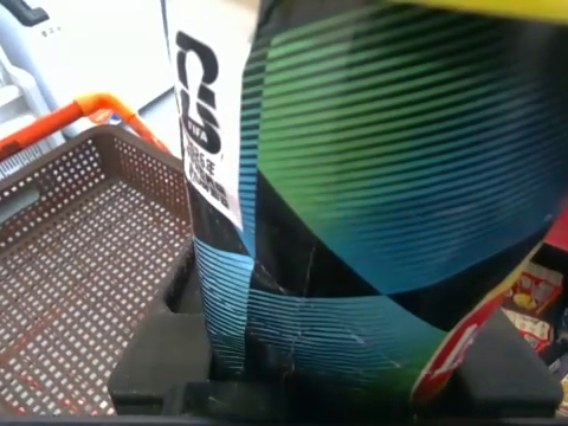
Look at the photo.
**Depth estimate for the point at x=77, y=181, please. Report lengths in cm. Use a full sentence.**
The estimated depth of the point at x=77, y=181 from the camera is 57.4 centimeters.

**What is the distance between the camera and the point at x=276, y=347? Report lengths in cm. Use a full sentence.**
The point at x=276, y=347 has a depth from the camera of 6.2 centimeters.

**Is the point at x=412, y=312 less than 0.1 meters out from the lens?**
Yep.

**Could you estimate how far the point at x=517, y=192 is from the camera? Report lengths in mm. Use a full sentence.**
The point at x=517, y=192 sits 44 millimeters from the camera.

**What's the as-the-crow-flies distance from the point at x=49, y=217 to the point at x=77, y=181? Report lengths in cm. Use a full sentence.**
The distance from the point at x=49, y=217 to the point at x=77, y=181 is 6.4 centimeters.

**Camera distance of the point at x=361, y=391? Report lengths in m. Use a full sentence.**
The point at x=361, y=391 sits 0.064 meters from the camera.

